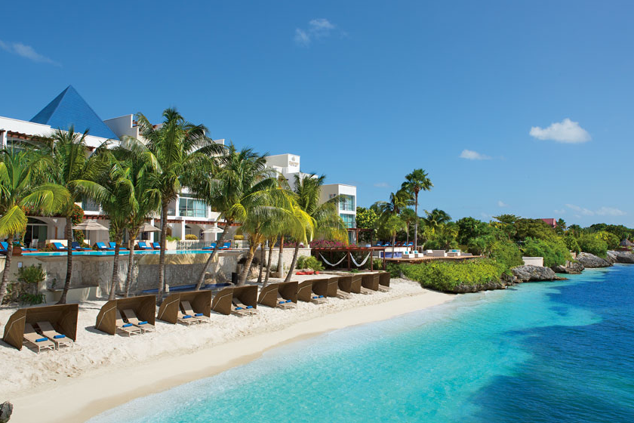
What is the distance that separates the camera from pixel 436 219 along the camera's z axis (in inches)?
2118

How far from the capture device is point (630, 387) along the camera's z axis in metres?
13.1

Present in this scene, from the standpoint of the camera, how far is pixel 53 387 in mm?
10897

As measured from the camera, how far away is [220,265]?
85.1 feet

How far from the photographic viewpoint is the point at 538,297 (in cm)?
3234

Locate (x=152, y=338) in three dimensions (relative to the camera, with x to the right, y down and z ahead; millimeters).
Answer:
(-5405, 4179, 14432)

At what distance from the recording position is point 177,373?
41.7ft

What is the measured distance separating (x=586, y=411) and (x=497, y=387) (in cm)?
235

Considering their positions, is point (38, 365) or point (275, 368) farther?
point (275, 368)

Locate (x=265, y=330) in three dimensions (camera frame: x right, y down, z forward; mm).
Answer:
(-2115, 4909, 17828)

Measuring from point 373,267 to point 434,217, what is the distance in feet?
71.5

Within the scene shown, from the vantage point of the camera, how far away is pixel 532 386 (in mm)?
13012

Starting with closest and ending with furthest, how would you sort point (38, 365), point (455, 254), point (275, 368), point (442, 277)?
point (38, 365) → point (275, 368) → point (442, 277) → point (455, 254)

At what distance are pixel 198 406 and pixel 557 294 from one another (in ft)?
108

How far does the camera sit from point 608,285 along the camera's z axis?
1696 inches

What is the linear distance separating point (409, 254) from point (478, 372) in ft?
75.0

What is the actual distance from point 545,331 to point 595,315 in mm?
7901

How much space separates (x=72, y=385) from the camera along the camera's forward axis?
11094 mm

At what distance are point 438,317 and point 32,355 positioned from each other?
58.5 ft

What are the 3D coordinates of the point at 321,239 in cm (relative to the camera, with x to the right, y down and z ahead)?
(44, 240, 3616)

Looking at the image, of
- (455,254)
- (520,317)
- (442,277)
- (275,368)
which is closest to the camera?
(275,368)

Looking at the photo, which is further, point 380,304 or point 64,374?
point 380,304
